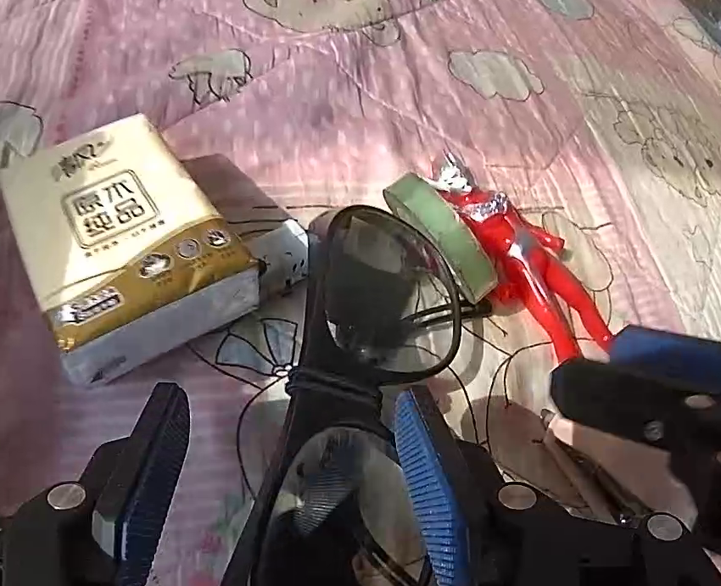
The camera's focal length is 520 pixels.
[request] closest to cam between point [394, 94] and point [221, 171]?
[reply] point [221, 171]
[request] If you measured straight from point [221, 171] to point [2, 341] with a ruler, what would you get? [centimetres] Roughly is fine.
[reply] 10cm
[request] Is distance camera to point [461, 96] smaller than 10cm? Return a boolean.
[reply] false
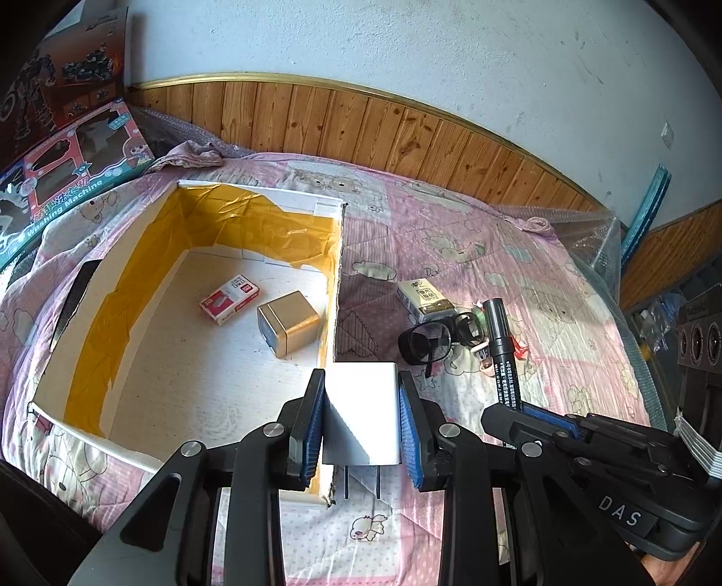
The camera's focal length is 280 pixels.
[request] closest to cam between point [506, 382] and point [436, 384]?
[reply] point [506, 382]
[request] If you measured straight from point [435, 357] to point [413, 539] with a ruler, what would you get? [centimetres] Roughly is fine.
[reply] 23cm
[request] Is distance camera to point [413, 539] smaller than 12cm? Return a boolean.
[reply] false
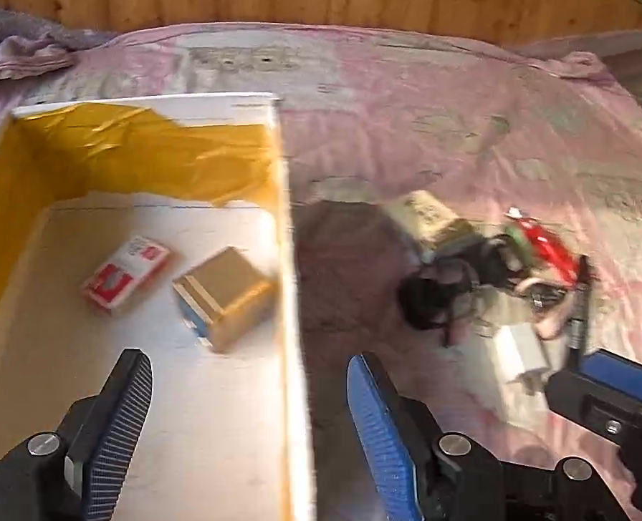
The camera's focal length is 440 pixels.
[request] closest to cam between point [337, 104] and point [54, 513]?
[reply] point [54, 513]
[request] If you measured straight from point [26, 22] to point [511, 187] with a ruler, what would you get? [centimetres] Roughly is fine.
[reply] 77cm
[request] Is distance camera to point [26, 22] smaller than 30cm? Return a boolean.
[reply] false
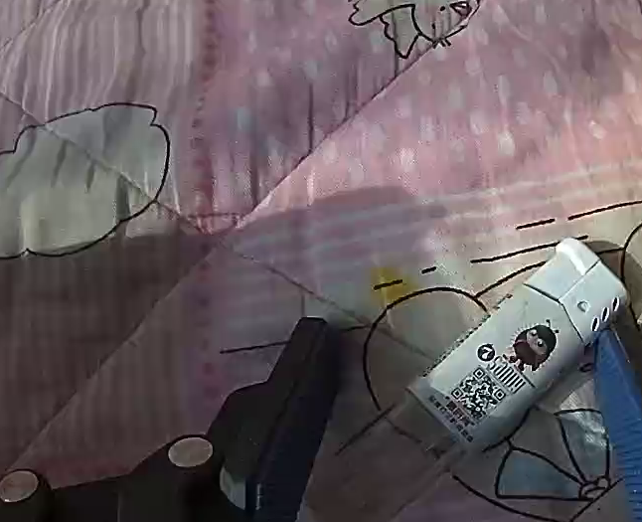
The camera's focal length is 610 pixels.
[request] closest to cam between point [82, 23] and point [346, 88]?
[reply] point [346, 88]
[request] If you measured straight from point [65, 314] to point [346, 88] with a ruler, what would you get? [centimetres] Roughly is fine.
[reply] 9cm
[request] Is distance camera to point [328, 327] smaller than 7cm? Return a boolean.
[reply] false
